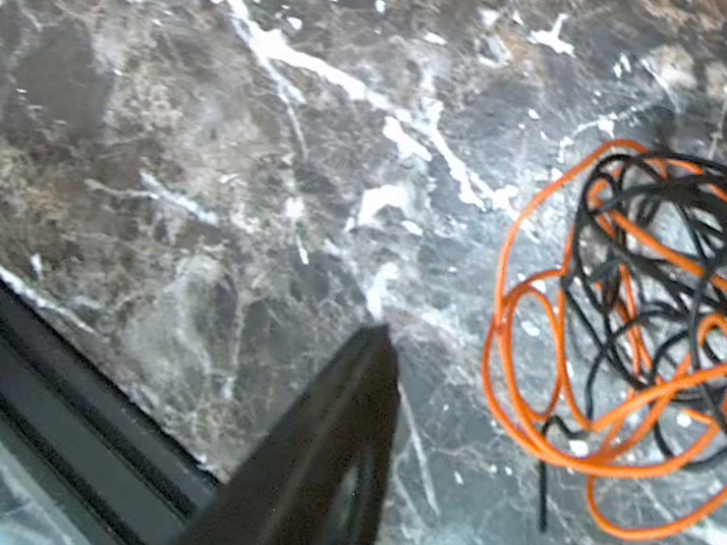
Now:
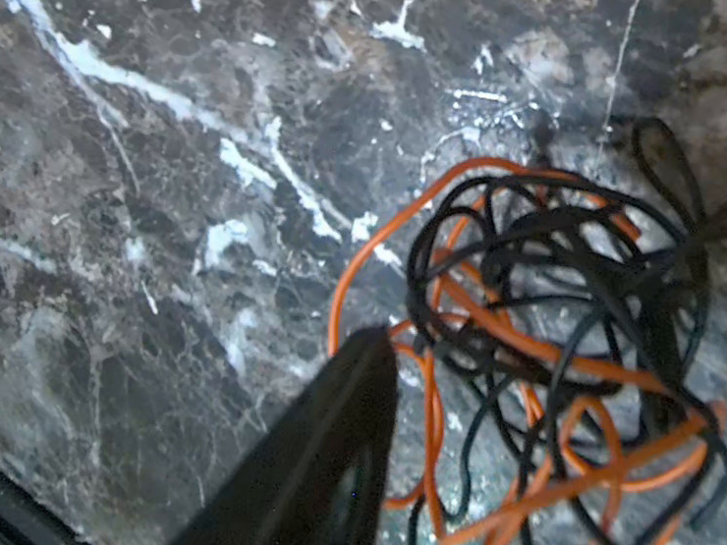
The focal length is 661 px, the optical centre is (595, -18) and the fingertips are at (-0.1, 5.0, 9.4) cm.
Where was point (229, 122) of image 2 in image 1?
[396, 104]
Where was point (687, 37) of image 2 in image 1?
out of view
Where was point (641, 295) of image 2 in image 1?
out of view
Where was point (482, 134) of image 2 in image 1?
[615, 125]
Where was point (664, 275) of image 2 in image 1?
out of view
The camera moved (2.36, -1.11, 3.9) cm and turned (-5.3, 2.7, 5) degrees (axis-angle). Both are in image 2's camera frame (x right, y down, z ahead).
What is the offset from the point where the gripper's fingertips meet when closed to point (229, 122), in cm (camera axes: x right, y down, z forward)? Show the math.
Match in image 1: (396, 104)
Lens distortion: small
Corrected for the turn = (396, 104) rotated by (5.3, -2.7, -5) degrees = (373, 61)
Parallax in x = 373 − 229 = 144 px
Pixels from centre = 373 − 595 = -222 px
Depth = (focal length × move right − pixels from centre × move ahead) ÷ parallax = (661 × 2.36 − (-222) × 3.9) ÷ 144 = (1559.96 − (-865.8)) ÷ 144 = 2425.76 ÷ 144 = 16.8 cm
Right of the camera ≈ -9.3 cm
Down from the camera ≈ 3.4 cm
From the fingertips = (right, down, depth) − fingertips = (-9.3, 3.4, 16.8) − (-0.1, 5.0, 9.4) = (-9.2, -1.6, 7.4) cm
Between the fingers? no
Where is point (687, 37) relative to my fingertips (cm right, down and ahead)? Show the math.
Match in image 1: out of view, so can't triangulate
Depth ≈ 12.3 cm
Right of the camera = (x − centre x) × depth ÷ focal length = (687 − 595) × 12.3 ÷ 661 = 1.7 cm
Down from the camera = (y − centre y) × depth ÷ focal length = (37 − (-18)) × 12.3 ÷ 661 = 1.0 cm
From the fingertips = (right, down, depth) − fingertips = (1.7, 1.0, 12.3) − (-0.1, 5.0, 9.4) = (1.8, -4.0, 2.9) cm
Between the fingers? no
